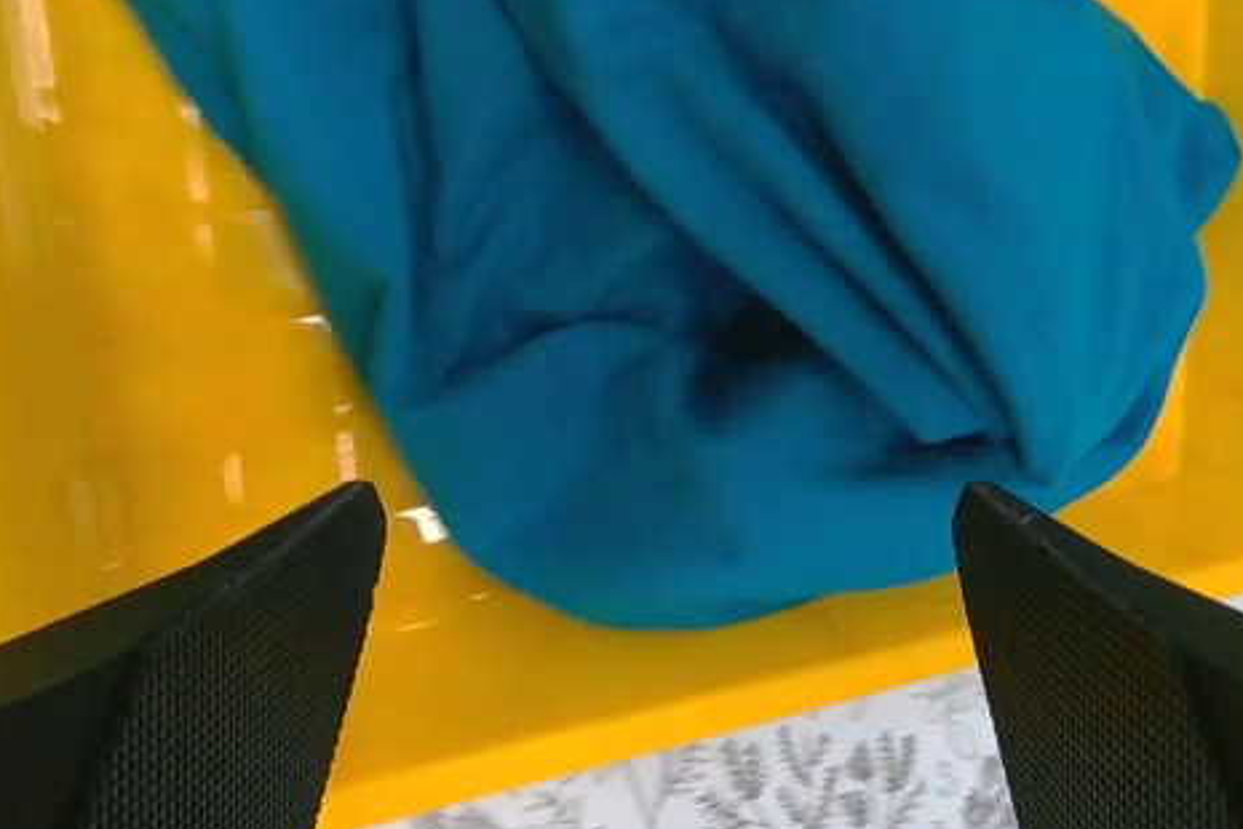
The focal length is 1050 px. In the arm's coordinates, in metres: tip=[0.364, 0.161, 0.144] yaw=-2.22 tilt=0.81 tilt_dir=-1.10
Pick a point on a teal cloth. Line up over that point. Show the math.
Teal cloth: pixel (741, 204)
Going straight down, the gripper lands at: (491, 389)
Offset right in the image ~ 0.042 m
Offset up in the image ~ 0.041 m
Image right, in the arm's axes = (cos(yaw), sin(yaw)) = (cos(-2.22), sin(-2.22)) = (-0.605, -0.797)
Image up, in the arm's axes = (-sin(yaw), cos(yaw)) = (0.797, -0.605)
Move = offset right * image right + offset up * image up = 0.042 * (-0.605, -0.797) + 0.041 * (0.797, -0.605) = (0.007, -0.058) m
New position = tip + move = (0.364, 0.161) + (0.007, -0.058) = (0.371, 0.103) m
Length of the move = sqrt(0.007**2 + (-0.058)**2) = 0.058 m
Lined up before moving (within 0.02 m)? 0.058 >= 0.02, so no
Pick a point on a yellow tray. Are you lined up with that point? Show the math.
Yellow tray: pixel (129, 391)
Going straight down, the gripper lands at: (491, 389)
Offset right in the image ~ -0.074 m
Offset up in the image ~ -0.001 m
Image right, in the arm's axes = (cos(yaw), sin(yaw)) = (cos(-2.22), sin(-2.22)) = (-0.605, -0.797)
Image up, in the arm's axes = (-sin(yaw), cos(yaw)) = (0.797, -0.605)
Move = offset right * image right + offset up * image up = -0.074 * (-0.605, -0.797) + (-0.001) * (0.797, -0.605) = (0.044, 0.060) m
New position = tip + move = (0.364, 0.161) + (0.044, 0.060) = (0.408, 0.221) m
Length of the move = sqrt(0.044**2 + 0.060**2) = 0.074 m
Lined up (within 0.02 m)? 0.074 >= 0.02, so no
